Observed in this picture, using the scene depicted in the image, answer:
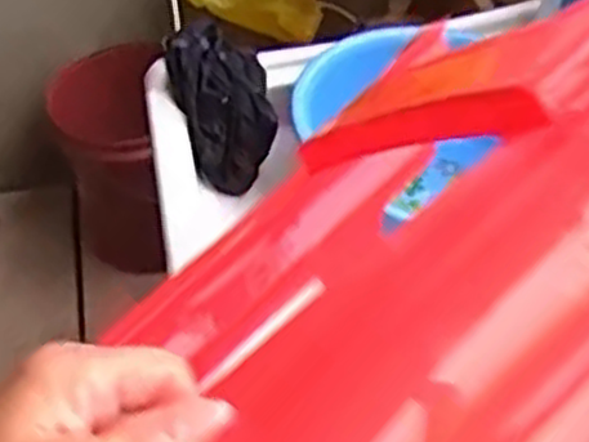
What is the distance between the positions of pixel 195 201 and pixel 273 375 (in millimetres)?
719

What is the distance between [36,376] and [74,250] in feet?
6.236

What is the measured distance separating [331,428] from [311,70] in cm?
75.3

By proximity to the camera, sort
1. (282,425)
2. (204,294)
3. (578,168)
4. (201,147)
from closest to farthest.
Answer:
(282,425), (578,168), (204,294), (201,147)

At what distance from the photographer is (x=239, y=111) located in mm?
1049

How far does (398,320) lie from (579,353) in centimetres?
6.1

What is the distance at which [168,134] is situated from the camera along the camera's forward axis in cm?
107.6

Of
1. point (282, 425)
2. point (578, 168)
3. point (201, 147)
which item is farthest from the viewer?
point (201, 147)

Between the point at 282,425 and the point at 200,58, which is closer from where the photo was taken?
the point at 282,425

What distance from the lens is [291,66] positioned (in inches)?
43.61

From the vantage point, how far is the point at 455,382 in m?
0.316

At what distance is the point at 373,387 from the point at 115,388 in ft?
0.288

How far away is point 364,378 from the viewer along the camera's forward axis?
0.312 meters

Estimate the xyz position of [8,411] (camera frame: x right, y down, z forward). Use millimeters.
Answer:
(-93, 62, 307)

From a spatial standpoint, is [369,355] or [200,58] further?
[200,58]

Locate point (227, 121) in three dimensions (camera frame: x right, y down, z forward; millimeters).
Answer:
(-76, -111, 1063)

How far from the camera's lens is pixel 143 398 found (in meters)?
0.330

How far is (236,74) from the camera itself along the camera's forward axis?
110.5 cm

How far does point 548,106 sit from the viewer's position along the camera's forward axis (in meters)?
0.384

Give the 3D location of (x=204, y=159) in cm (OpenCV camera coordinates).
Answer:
(-10.3, -7.1, 108.1)

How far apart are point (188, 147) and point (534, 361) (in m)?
0.809

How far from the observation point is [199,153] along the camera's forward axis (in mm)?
1082

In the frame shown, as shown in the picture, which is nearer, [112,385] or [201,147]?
[112,385]
